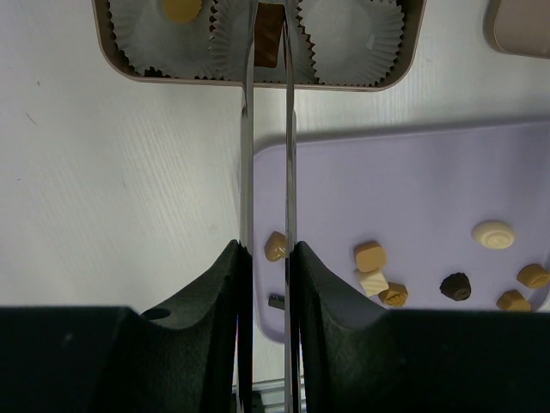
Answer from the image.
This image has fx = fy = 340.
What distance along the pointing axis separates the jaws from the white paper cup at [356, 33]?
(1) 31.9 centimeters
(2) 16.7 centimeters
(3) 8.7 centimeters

2

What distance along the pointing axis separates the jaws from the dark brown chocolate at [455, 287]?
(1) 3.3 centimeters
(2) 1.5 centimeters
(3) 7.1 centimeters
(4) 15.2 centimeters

3

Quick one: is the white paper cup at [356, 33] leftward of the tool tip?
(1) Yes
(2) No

2

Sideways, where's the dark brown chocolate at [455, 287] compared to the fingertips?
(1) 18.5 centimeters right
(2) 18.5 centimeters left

1

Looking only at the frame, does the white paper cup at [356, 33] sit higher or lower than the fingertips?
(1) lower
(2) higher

2

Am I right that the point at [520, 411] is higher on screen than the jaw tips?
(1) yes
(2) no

2

